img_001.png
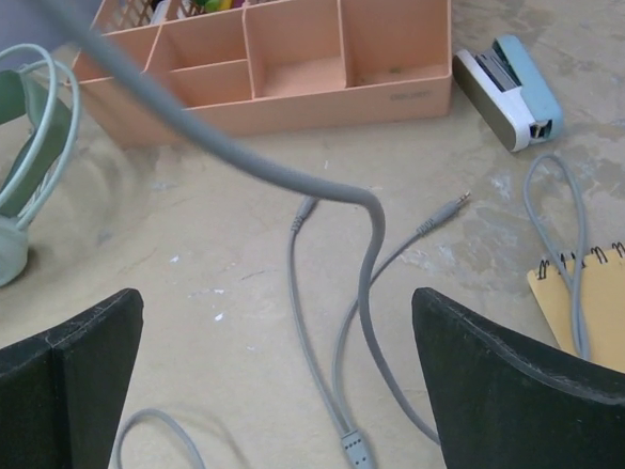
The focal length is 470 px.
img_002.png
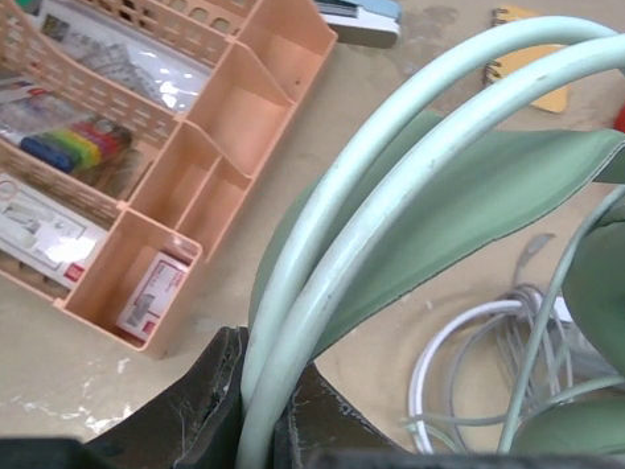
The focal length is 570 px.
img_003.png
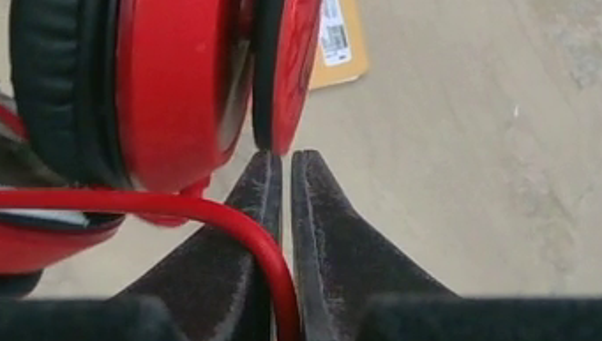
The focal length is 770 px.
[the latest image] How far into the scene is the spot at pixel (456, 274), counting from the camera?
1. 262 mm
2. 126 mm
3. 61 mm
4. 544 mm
4. 544 mm

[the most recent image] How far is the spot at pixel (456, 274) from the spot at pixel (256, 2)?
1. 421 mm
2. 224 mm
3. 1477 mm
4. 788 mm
1. 421 mm

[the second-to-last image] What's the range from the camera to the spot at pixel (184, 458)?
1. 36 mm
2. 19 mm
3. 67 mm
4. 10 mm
3. 67 mm

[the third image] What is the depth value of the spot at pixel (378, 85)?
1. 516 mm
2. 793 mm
1. 516 mm

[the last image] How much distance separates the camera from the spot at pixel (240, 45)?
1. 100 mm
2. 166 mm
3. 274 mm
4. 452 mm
2. 166 mm

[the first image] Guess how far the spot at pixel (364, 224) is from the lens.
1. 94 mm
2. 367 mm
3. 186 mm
2. 367 mm

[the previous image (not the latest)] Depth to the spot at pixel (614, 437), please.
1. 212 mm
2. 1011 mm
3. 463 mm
1. 212 mm

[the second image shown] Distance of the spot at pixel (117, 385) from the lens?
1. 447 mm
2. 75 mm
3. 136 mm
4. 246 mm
1. 447 mm

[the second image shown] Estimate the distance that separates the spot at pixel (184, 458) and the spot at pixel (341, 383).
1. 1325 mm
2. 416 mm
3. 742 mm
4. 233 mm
2. 416 mm

